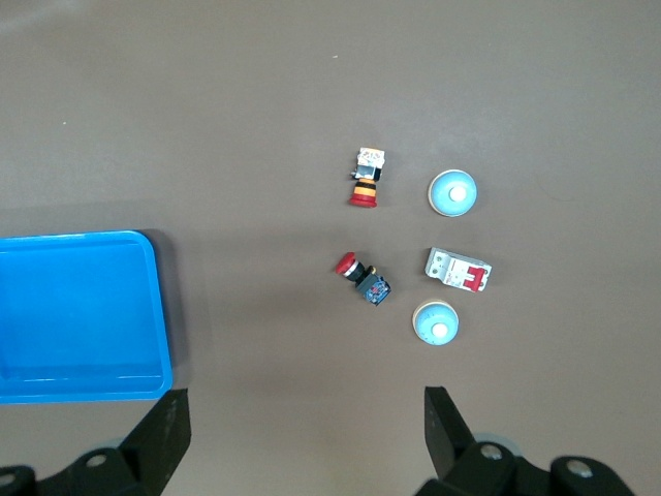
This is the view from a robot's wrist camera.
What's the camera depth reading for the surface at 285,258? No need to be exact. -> 59 centimetres.
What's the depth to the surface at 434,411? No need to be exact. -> 13 centimetres.
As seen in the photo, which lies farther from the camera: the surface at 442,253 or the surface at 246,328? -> The surface at 246,328.
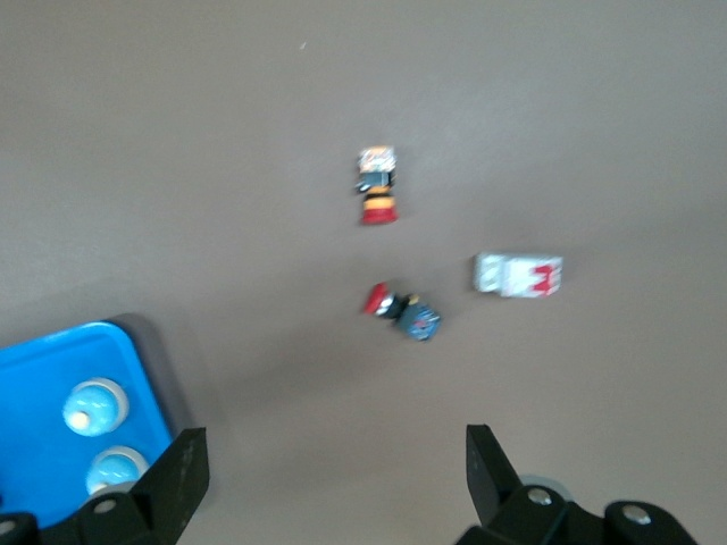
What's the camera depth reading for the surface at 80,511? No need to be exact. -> 10 centimetres.
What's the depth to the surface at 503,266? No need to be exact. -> 44 centimetres.
